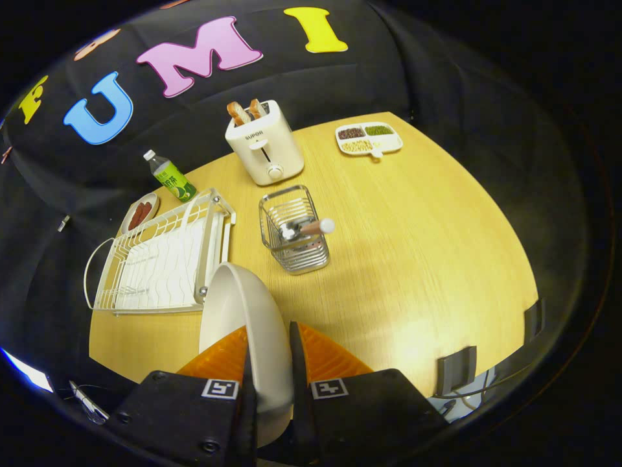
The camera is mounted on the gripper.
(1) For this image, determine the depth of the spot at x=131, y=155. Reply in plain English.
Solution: Close to 20.0 inches.
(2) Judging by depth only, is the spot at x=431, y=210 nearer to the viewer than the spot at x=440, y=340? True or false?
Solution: false
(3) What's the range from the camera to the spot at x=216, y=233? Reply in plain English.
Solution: That's 14.2 inches.
